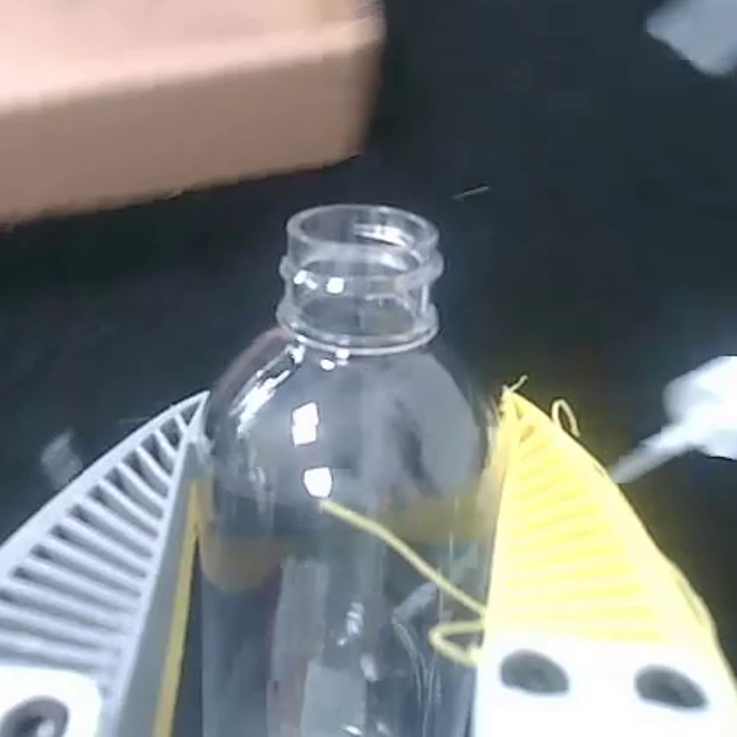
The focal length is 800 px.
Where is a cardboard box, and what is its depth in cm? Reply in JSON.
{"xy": [219, 62], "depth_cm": 21.5}
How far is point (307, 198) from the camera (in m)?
0.262
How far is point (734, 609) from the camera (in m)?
0.212
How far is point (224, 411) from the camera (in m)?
0.113
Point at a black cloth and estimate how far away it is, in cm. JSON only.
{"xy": [642, 215], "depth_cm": 26.3}
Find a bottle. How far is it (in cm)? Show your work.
Position in the image: (344, 409)
Endpoints: (205, 470), (492, 470)
Apparent span = 492 - 205 = 287 px
Physical span ~ 3.9 cm
Distance from the camera = focal length * physical span / apparent span = 800 * 3.9 / 287 = 10.9 cm
